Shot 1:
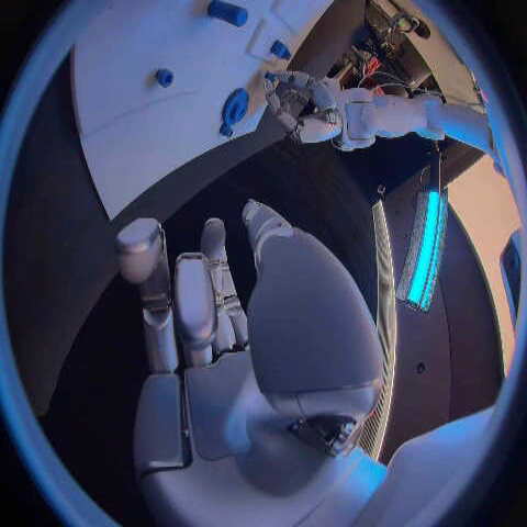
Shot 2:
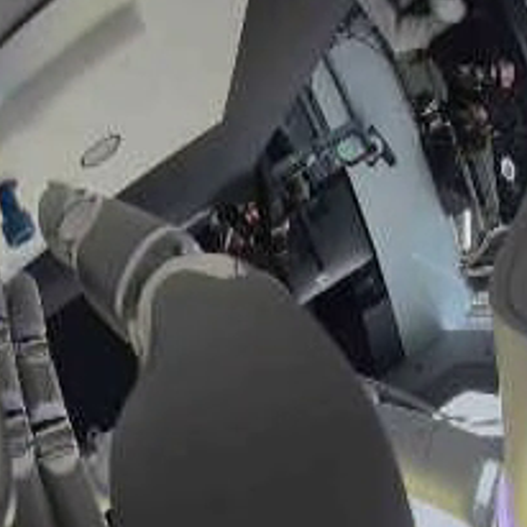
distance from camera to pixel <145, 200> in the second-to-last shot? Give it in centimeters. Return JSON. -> {"estimate_cm": 18.8}
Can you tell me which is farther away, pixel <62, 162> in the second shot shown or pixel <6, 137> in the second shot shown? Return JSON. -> {"estimate": "pixel <62, 162> in the second shot shown"}
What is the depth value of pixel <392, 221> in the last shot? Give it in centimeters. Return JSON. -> {"estimate_cm": 311.0}
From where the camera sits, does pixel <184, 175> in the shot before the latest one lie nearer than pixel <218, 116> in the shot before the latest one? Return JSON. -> {"estimate": false}
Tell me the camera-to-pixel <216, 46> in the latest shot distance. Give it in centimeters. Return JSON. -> {"estimate_cm": 16.0}
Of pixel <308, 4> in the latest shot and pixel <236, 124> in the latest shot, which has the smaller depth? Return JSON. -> {"estimate": "pixel <308, 4> in the latest shot"}
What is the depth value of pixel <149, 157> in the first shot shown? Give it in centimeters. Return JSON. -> {"estimate_cm": 14.1}
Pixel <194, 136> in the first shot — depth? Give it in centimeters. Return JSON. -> {"estimate_cm": 19.3}
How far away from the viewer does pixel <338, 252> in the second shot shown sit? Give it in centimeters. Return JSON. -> {"estimate_cm": 152.4}
